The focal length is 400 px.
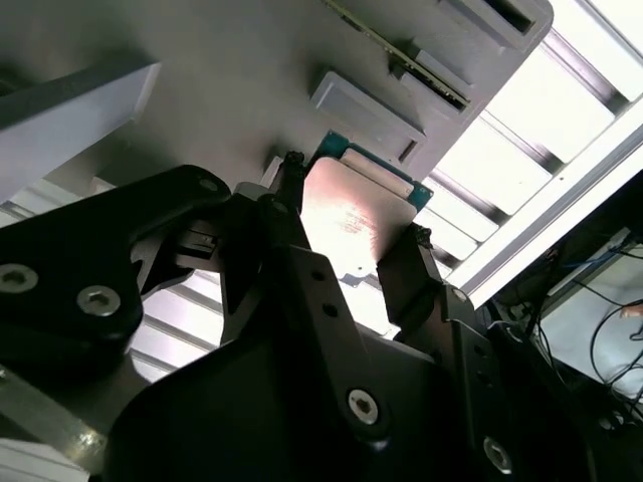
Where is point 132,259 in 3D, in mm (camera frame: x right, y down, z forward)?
(-39, 4, 82)

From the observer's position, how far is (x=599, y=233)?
1116mm

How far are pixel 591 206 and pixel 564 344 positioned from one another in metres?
1.29

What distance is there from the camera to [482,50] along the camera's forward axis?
0.18 metres

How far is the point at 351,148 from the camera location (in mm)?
133

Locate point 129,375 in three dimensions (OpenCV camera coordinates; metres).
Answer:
(-0.031, 0.022, 0.065)

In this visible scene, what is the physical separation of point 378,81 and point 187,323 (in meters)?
0.21

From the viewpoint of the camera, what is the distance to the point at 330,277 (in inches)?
3.46

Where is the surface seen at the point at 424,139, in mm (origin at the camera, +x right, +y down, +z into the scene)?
(50, -48, 191)

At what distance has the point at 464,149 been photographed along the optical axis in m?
0.21

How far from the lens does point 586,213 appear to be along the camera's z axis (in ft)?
0.76

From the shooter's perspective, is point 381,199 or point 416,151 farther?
point 416,151

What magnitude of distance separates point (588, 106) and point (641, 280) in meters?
1.23

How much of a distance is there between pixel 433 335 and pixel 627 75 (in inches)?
7.16

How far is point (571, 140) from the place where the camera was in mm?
209

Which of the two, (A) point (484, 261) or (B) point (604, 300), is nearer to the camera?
(A) point (484, 261)

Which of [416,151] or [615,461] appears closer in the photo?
[615,461]

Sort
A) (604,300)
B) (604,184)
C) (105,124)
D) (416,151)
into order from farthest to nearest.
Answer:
(604,300)
(604,184)
(416,151)
(105,124)

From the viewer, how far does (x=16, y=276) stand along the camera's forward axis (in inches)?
2.44

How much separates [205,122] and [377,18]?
0.10m

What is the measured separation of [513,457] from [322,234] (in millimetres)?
95

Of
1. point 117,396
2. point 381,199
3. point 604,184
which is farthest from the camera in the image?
point 604,184

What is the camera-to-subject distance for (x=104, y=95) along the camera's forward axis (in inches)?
5.93
